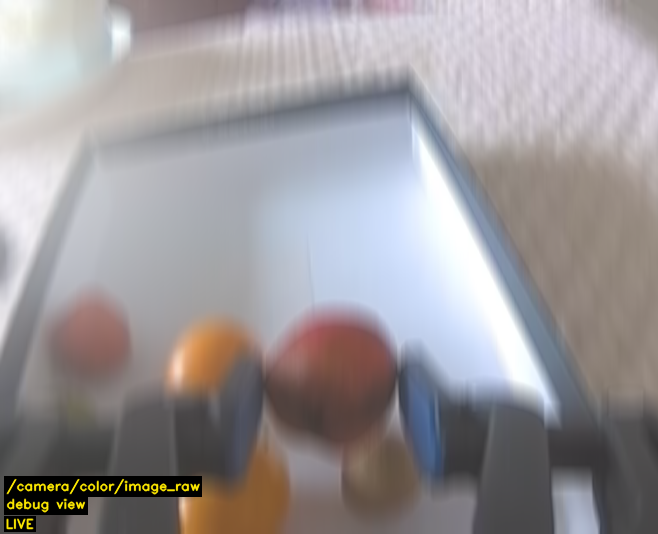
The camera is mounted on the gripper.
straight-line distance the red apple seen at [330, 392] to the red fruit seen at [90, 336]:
126 mm.
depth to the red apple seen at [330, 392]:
132 mm.
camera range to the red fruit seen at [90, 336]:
223 mm.
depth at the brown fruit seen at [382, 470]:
173 mm.
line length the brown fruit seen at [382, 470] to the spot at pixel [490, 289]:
85 mm.
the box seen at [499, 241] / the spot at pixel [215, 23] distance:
1687 mm.
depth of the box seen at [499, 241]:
211 mm.
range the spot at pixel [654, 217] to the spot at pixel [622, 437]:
228 mm.
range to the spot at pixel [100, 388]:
231 mm.
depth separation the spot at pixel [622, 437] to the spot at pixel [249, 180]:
247 mm.
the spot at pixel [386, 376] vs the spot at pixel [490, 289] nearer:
The spot at pixel [386, 376].
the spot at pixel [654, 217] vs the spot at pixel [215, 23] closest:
The spot at pixel [654, 217].
